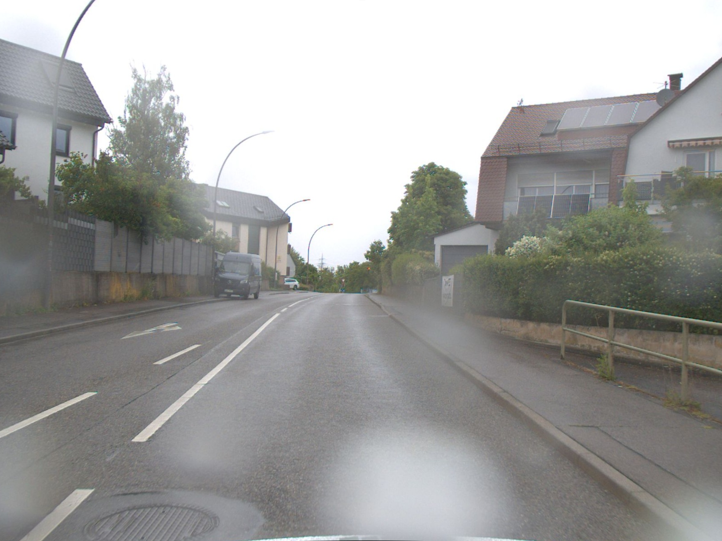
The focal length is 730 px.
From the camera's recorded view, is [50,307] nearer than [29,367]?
No

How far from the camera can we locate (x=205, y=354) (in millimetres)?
13746

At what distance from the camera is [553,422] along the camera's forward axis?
719 centimetres

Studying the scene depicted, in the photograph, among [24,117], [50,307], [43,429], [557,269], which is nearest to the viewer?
[43,429]

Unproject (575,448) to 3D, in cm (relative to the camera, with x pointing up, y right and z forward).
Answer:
(-147, 185, 630)

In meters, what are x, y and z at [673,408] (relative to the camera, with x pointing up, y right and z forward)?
(-1.48, 3.50, 8.17)

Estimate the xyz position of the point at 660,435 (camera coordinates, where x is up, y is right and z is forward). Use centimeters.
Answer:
(-144, 274, 668)

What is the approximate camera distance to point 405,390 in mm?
9603

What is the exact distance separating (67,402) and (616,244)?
11275mm

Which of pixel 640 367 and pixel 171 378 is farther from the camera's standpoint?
pixel 640 367

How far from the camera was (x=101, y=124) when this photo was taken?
34.2m

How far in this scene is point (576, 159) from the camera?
114 ft

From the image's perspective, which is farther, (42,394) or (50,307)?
(50,307)

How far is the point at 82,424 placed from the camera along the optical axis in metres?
7.31

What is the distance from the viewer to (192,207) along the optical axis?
39.8 m

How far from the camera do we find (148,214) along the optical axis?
28253 millimetres

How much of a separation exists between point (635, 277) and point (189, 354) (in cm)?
831

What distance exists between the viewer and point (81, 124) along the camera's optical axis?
33.4m

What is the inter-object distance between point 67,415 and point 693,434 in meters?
6.24

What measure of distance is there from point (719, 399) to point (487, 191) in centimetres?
2803

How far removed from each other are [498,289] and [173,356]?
7.92 metres

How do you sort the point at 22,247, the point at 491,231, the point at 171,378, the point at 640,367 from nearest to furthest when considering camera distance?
the point at 171,378, the point at 640,367, the point at 22,247, the point at 491,231

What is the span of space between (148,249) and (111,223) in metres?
4.84
